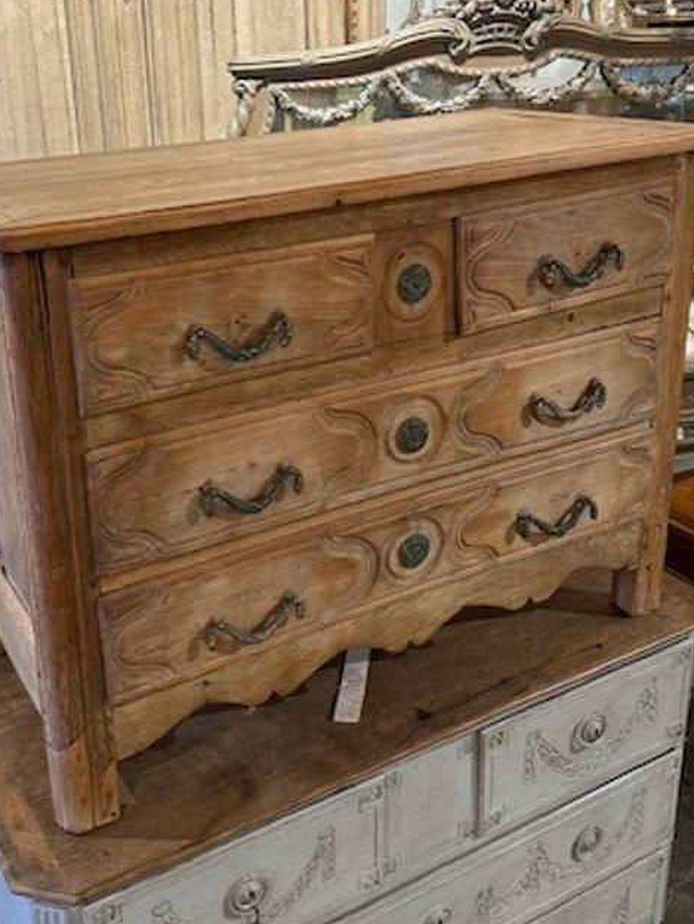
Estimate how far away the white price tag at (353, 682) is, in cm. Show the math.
Opposite edges: (361, 647), (344, 725)
True size: about 10.0 cm
Size in pixels = sqrt((361 - 344)^2 + (725 - 647)^2) = 80 px
Focal length: about 1080 px
Distance from the camera = focal length * true size / size in pixels = 1080 * 10.0 / 80 = 135.0 cm
